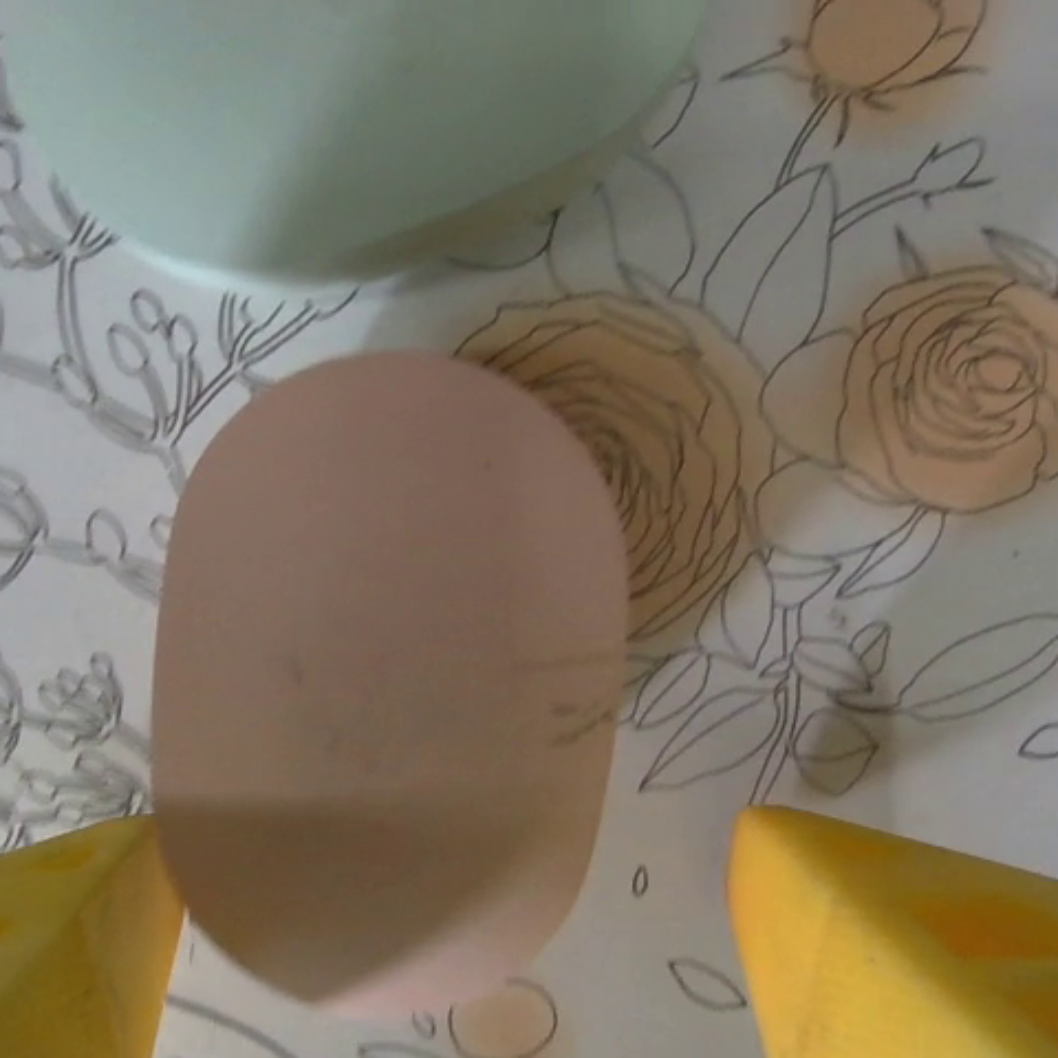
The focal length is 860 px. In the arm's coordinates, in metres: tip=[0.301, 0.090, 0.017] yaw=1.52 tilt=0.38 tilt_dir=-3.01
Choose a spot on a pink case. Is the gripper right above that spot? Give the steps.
Pink case: pixel (382, 662)
Where the gripper would land: (455, 856)
Offset right in the image ~ -0.004 m
Offset up in the image ~ 0.027 m
Image right, in the arm's axes = (cos(yaw), sin(yaw)) = (cos(1.52), sin(1.52)) = (0.051, 0.999)
Image up, in the arm's axes = (-sin(yaw), cos(yaw)) = (-0.999, 0.051)
Move = offset right * image right + offset up * image up = -0.004 * (0.051, 0.999) + 0.027 * (-0.999, 0.051) = (-0.027, -0.003) m
New position = tip + move = (0.301, 0.090) + (-0.027, -0.003) = (0.274, 0.087) m
Distance to move = sqrt((-0.027)**2 + (-0.003)**2) = 0.027 m
Lined up (within 0.02 m)? 0.027 >= 0.02, so no
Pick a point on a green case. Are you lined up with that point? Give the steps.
Green case: pixel (327, 113)
Where the gripper would land: (455, 856)
Offset right in the image ~ -0.009 m
Offset up in the image ~ 0.070 m
Image right, in the arm's axes = (cos(yaw), sin(yaw)) = (cos(1.52), sin(1.52)) = (0.051, 0.999)
Image up, in the arm's axes = (-sin(yaw), cos(yaw)) = (-0.999, 0.051)
Move = offset right * image right + offset up * image up = -0.009 * (0.051, 0.999) + 0.070 * (-0.999, 0.051) = (-0.070, -0.005) m
New position = tip + move = (0.301, 0.090) + (-0.070, -0.005) = (0.231, 0.085) m
Distance to move = sqrt((-0.070)**2 + (-0.005)**2) = 0.070 m
Lined up (within 0.02 m)? 0.070 >= 0.02, so no
